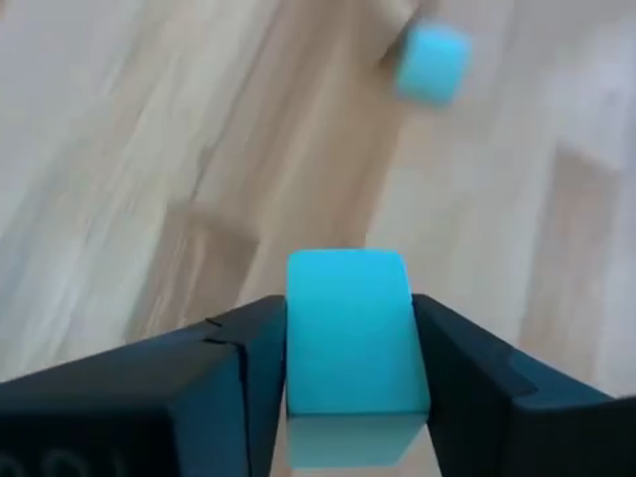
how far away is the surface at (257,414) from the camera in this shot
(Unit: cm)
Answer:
around 7.1 centimetres
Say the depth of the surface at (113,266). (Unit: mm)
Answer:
around 161 millimetres
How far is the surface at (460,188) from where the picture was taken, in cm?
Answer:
around 21.6 centimetres
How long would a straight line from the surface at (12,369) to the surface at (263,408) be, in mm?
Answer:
around 120 millimetres
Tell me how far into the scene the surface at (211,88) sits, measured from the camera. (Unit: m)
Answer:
around 0.188 metres
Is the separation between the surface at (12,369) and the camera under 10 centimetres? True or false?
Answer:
false
